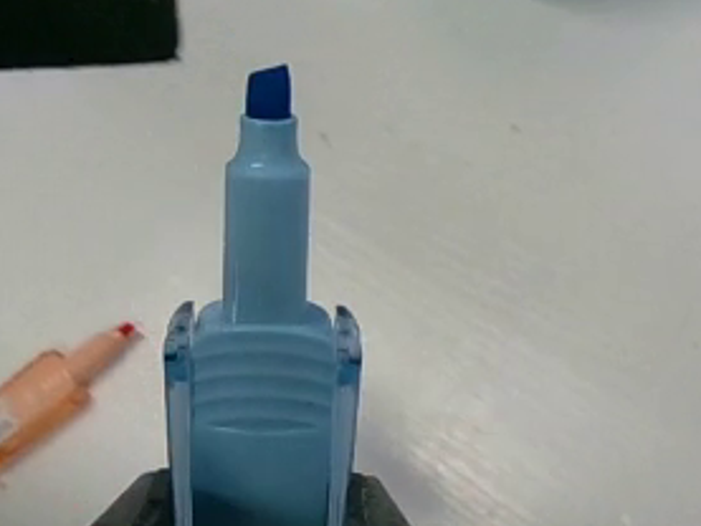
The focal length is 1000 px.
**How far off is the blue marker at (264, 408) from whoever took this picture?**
Approx. 13.0 cm

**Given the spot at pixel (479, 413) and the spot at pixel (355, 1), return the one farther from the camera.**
The spot at pixel (355, 1)

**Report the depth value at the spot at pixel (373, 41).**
Approx. 43.4 cm

